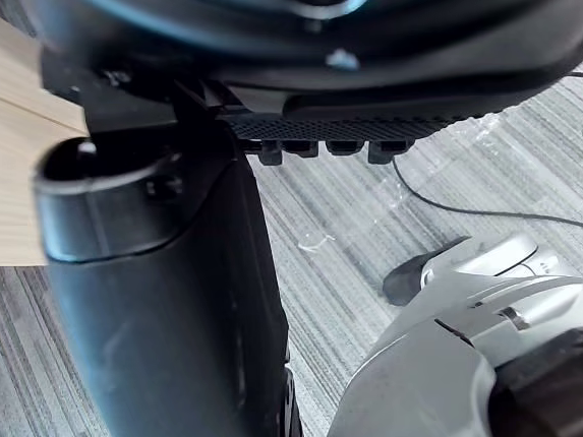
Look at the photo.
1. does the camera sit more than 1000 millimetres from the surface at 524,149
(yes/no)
No
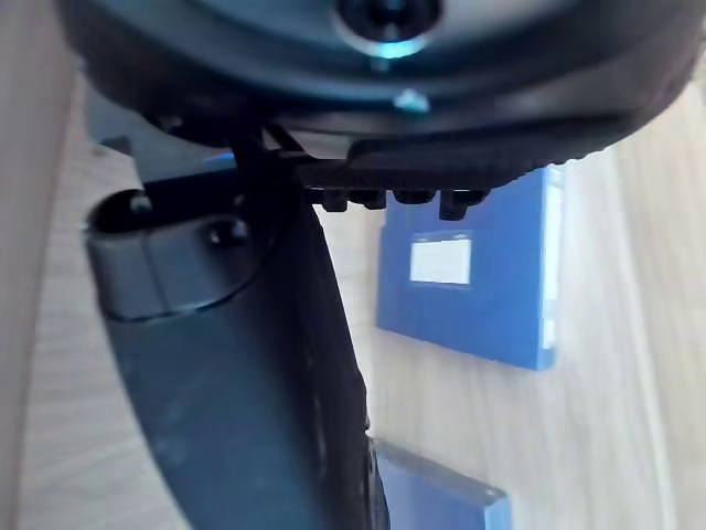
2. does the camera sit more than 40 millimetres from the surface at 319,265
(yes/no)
Yes
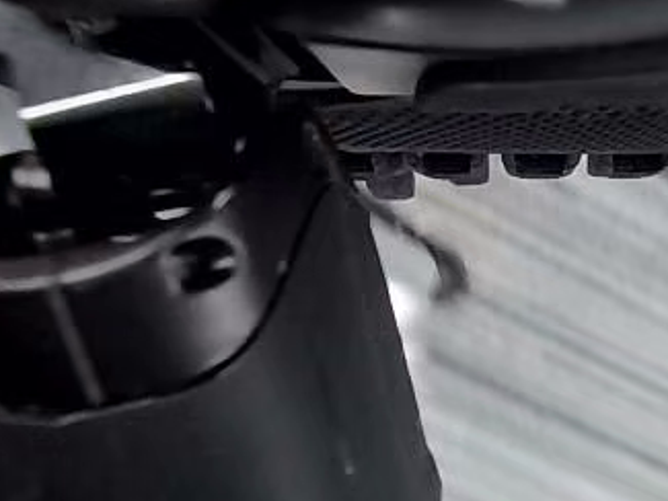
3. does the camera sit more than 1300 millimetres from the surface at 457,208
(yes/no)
No
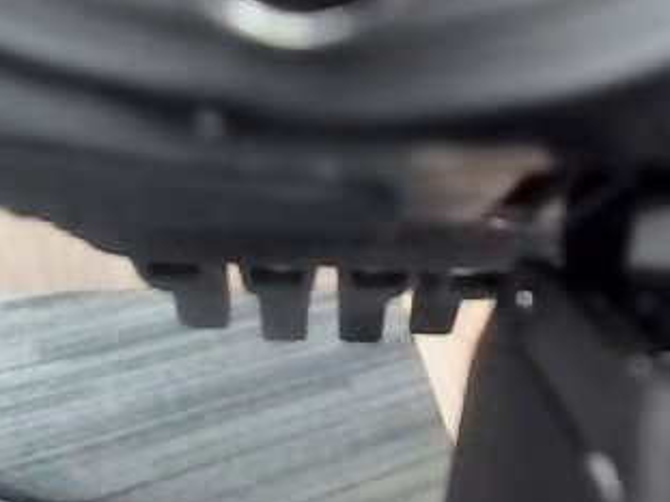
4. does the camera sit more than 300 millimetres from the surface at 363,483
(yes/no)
Yes
